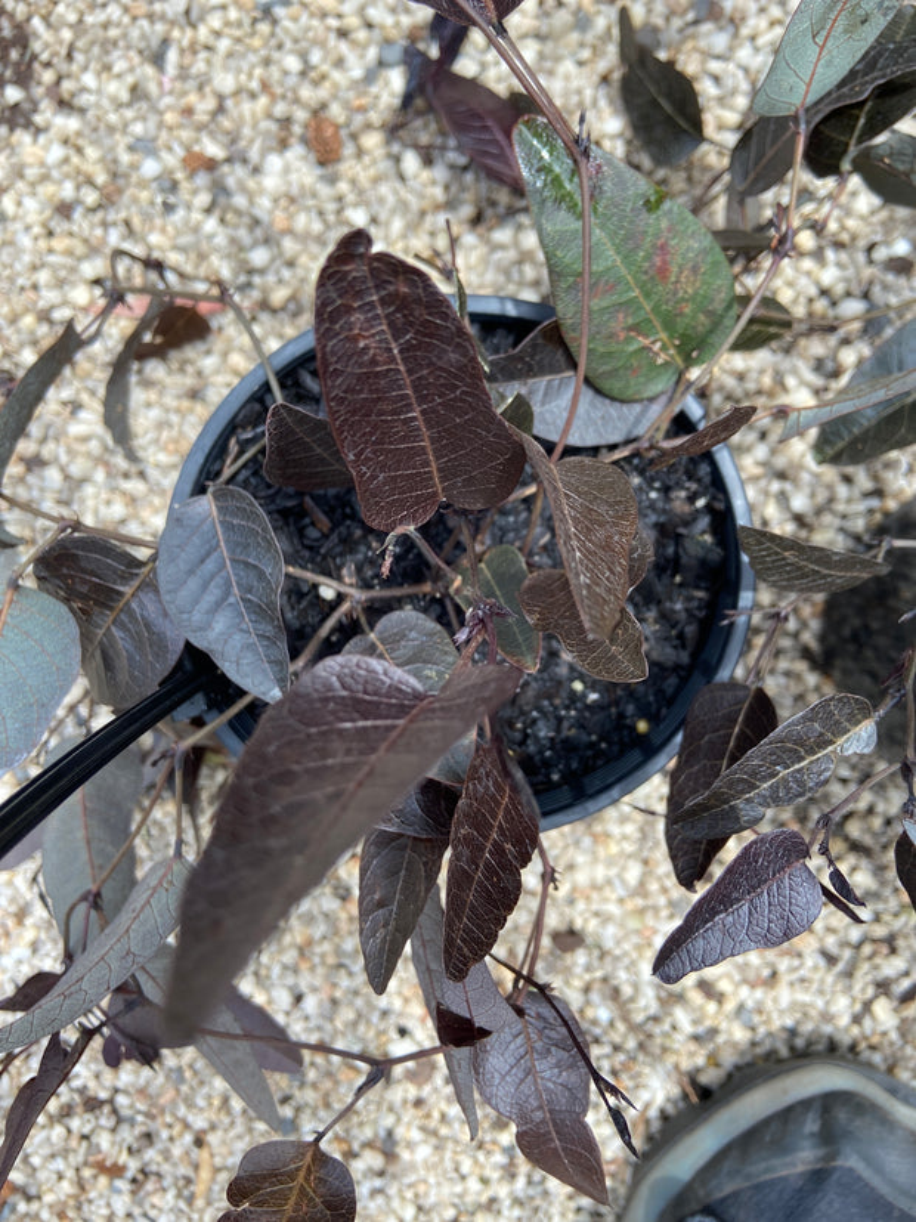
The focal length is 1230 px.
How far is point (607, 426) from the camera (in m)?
0.321
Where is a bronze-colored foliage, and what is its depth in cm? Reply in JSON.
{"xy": [407, 392], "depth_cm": 21.2}
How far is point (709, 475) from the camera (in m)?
0.363
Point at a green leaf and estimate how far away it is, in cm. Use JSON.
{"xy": [628, 266], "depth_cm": 28.7}
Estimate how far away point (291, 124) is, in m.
0.428
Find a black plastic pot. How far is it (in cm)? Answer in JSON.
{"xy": [714, 643], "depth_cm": 36.2}
